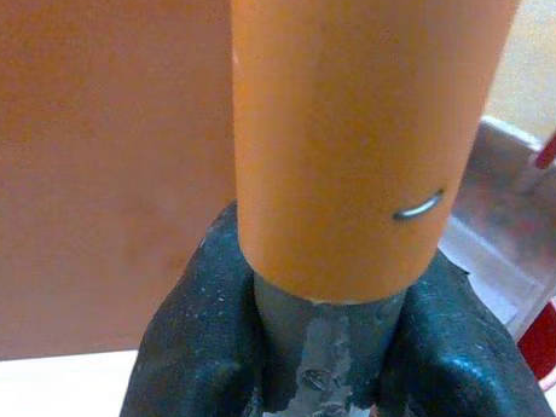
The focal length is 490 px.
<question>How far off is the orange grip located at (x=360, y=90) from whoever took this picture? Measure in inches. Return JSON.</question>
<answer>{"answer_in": 2.1}</answer>
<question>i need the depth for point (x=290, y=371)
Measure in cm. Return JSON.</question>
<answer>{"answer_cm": 7.0}</answer>
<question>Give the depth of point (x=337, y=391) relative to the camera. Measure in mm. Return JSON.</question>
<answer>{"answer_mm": 72}</answer>
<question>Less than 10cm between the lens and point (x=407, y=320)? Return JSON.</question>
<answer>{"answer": true}</answer>
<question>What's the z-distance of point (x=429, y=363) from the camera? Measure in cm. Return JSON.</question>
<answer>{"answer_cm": 6.2}</answer>
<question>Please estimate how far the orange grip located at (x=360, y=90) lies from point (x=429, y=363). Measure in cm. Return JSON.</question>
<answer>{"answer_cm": 3.5}</answer>
